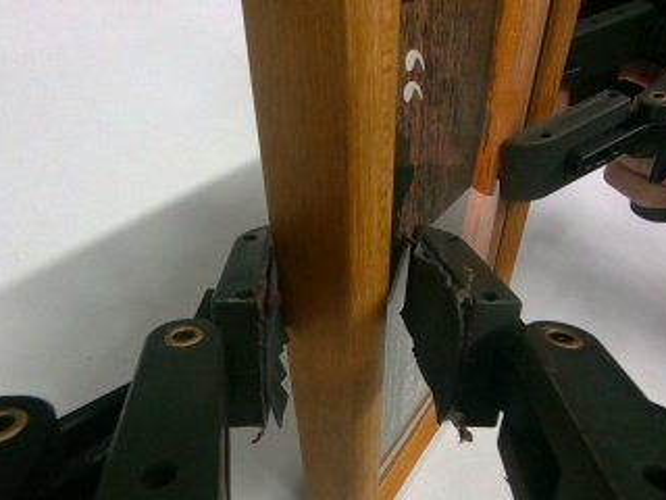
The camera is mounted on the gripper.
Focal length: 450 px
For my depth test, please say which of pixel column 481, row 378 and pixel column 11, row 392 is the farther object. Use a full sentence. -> Between pixel column 481, row 378 and pixel column 11, row 392, the object deeper in the scene is pixel column 11, row 392.
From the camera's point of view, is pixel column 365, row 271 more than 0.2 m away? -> no
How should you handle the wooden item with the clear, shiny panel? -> Grip the wood gently, avoid pressing the panel
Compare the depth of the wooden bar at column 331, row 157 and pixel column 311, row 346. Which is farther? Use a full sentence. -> For the wooden bar at column 331, row 157 versus pixel column 311, row 346, the deeper object is pixel column 311, row 346.
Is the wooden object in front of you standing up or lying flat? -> Standing up
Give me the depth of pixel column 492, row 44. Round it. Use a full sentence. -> Pixel column 492, row 44 lies at roughly 0.12 m from the camera.
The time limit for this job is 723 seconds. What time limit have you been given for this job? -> The time limit is 723 seconds.
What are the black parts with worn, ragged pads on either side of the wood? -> They are the two fingers of your gripper.
